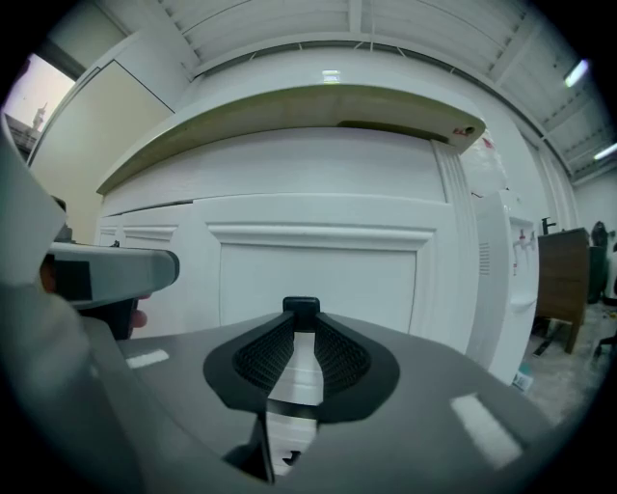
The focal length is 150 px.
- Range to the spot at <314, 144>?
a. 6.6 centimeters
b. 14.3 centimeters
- b
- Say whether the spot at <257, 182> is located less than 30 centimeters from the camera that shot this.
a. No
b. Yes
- b
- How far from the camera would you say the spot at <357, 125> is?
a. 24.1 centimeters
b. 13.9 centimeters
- b
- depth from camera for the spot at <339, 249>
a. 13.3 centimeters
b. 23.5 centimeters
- a
